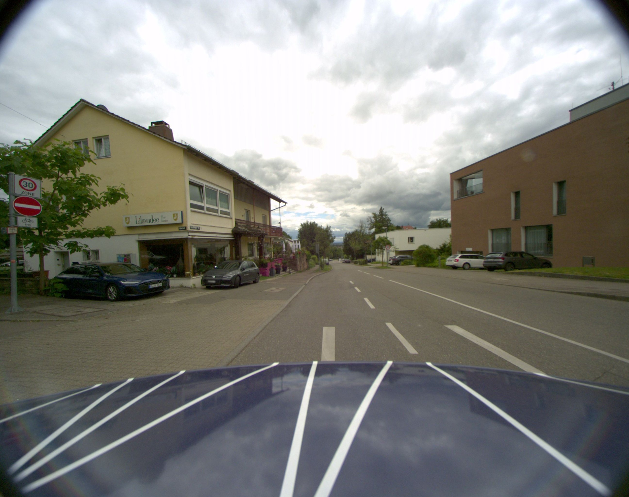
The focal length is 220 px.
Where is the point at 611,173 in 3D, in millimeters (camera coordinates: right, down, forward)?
(18867, -4964, 14096)

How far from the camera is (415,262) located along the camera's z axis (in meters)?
34.4

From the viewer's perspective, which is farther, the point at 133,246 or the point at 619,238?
the point at 619,238

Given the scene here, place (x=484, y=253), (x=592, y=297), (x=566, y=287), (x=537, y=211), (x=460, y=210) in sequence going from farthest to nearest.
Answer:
1. (x=460, y=210)
2. (x=484, y=253)
3. (x=537, y=211)
4. (x=566, y=287)
5. (x=592, y=297)

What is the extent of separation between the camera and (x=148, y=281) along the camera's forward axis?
341 inches

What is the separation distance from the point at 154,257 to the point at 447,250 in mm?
44843

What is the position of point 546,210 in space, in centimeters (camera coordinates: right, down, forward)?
(1840, -323, 1762)

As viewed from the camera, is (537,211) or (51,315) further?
(537,211)

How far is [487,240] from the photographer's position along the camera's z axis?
75.2 ft

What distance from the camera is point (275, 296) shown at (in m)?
9.49

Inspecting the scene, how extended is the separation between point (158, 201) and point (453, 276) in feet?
62.1

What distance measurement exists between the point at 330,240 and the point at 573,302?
80.2 feet

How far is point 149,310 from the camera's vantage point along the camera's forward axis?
7241 mm

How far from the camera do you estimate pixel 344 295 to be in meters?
9.21

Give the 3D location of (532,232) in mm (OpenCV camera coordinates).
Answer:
(18896, -1578, 19299)

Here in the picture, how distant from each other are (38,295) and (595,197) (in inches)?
1198

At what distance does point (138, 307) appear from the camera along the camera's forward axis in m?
7.84

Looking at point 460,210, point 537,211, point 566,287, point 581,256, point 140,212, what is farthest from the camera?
point 460,210

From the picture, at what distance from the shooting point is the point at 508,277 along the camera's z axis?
43.9ft

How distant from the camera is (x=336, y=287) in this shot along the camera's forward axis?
39.2 ft

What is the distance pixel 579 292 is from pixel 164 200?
60.0ft

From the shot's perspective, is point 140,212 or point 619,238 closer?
point 140,212

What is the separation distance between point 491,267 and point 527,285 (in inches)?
251
